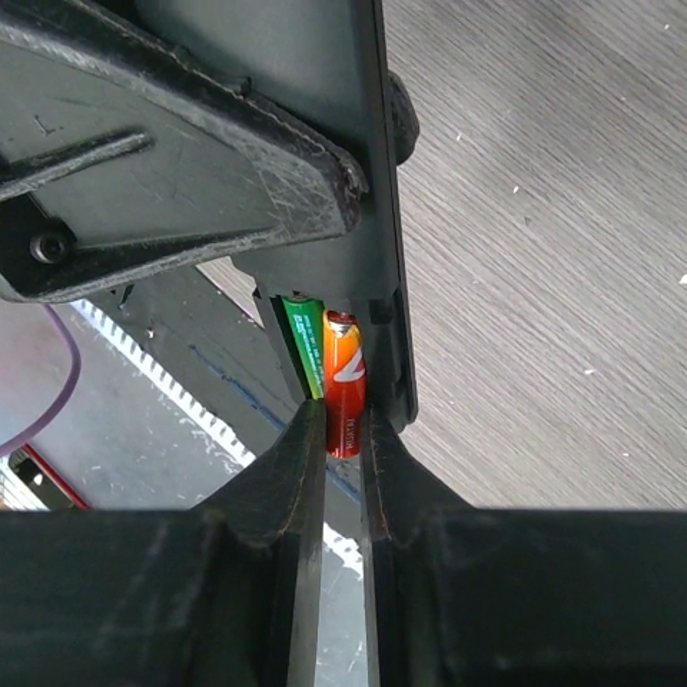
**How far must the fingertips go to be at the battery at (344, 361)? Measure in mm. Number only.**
23

